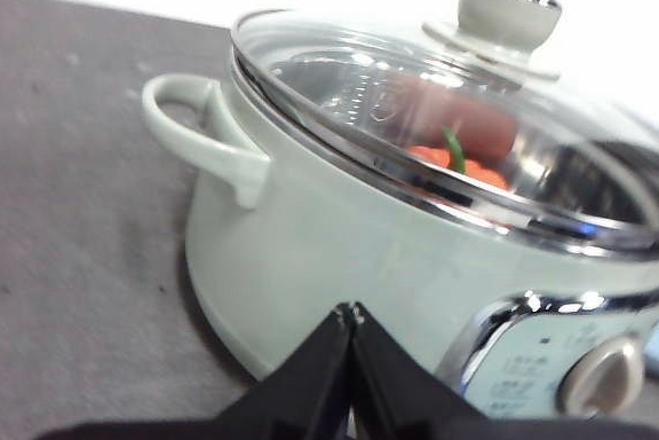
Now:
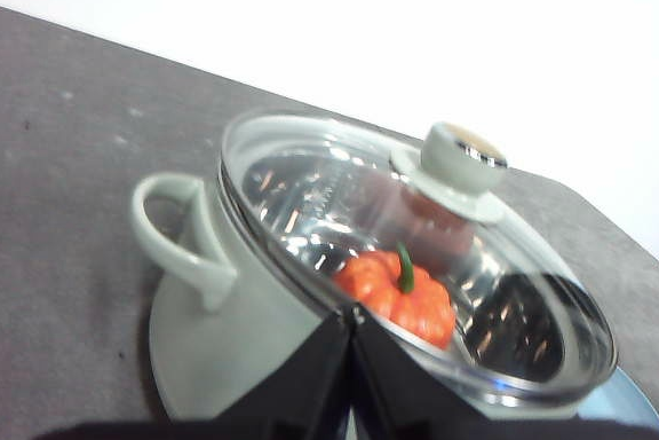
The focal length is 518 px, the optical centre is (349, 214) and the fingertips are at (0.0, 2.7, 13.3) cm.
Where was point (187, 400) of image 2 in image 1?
[238, 316]
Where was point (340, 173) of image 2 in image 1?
[366, 81]
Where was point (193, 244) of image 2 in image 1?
[218, 140]
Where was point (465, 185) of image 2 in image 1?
[515, 35]
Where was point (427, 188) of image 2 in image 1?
[468, 55]
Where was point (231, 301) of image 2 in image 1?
[270, 193]
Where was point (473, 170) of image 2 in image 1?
[524, 14]
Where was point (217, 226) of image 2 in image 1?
[241, 116]
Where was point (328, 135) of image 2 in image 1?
[347, 38]
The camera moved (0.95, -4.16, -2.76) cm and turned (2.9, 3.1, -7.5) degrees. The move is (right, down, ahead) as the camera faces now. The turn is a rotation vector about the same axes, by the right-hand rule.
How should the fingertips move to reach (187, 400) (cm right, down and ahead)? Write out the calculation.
In image 1: (238, 316)
Lens distortion: small
Corrected for the turn = (238, 316) rotated by (-2.9, -3.1, 7.5) degrees = (193, 327)
Disparity in y = 327 - 400 = -73 px
Pixels from centre = 327 - 214 = 113 px
Depth = (focal length × move down - pixels from centre × move ahead) / disparity = (518 × (-4.16) - 113 × (-2.76)) / (-73) = (-2154.88 - (-311.88)) / (-73) = -1843 / (-73) = 25.2 cm
Right of the camera = (x - centre x) × depth / focal length = (187 - 349) × 25.2 / 518 = -7.9 cm
Down from the camera = (y - centre y) × depth / focal length = (400 - 214) × 25.2 / 518 = 9.0 cm
From the fingertips = (right, down, depth) - fingertips = (-7.9, 9.0, 25.2) - (0.0, 2.7, 13.3) = (-7.9, 6.3, 11.9) cm
Between the fingers? no
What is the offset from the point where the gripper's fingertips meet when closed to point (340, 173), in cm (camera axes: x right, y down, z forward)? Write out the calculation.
In image 1: (366, 81)
Lens distortion: small
Corrected for the turn = (366, 81) rotated by (-2.9, -3.1, 7.5) degrees = (353, 110)
Disparity in y = 110 - 173 = -63 px
Pixels from centre = 110 - 214 = -104 px
Depth = (focal length × move down - pixels from centre × move ahead) / disparity = (518 × (-4.16) - (-104) × (-2.76)) / (-63) = (-2154.88 - 287.04) / (-63) = -2441.92 / (-63) = 38.8 cm
Right of the camera = (x - centre x) × depth / focal length = (340 - 349) × 38.8 / 518 = -0.7 cm
Down from the camera = (y - centre y) × depth / focal length = (173 - 214) × 38.8 / 518 = -3.1 cm
From the fingertips = (right, down, depth) - fingertips = (-0.7, -3.1, 38.8) - (0.0, 2.7, 13.3) = (-0.7, -5.8, 25.5) cm
Between the fingers? no
